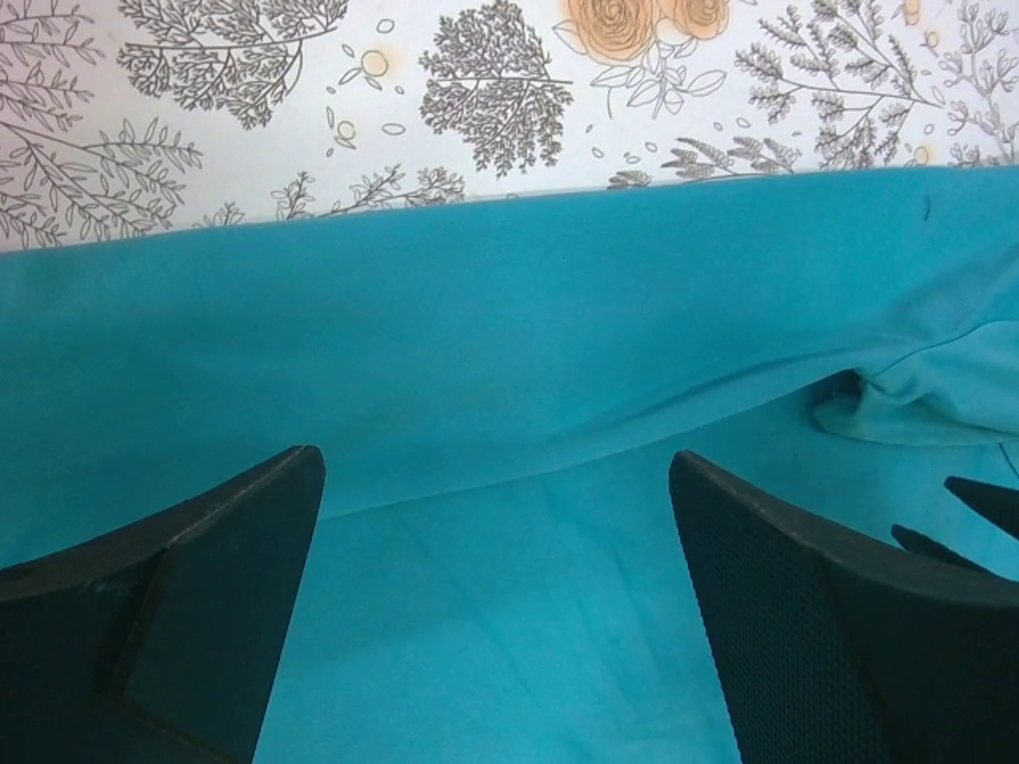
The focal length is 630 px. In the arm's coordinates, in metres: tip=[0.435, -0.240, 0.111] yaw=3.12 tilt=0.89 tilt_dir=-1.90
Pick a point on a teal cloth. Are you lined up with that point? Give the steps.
Teal cloth: at (494, 366)
Where the gripper would land if lowered vertically: (414, 429)
Gap right in the picture ≈ 0.031 m
Gap up in the picture ≈ 0.023 m
Picture right, in the arm's axes = (cos(yaw), sin(yaw)) = (cos(3.12), sin(3.12)) = (-1.000, 0.022)
Picture up, in the arm's axes = (-sin(yaw), cos(yaw)) = (-0.022, -1.000)
Move = gap right × picture right + gap up × picture up = 0.031 × (-1.000, 0.022) + 0.023 × (-0.022, -1.000) = (-0.032, -0.022) m
Goal = tip + move = (0.435, -0.240) + (-0.032, -0.022) = (0.403, -0.262) m
Length of the move = √((-0.032)² + (-0.022)²) = 0.039 m
Lined up (within 0.02 m)? 0.039 ≥ 0.02, so no
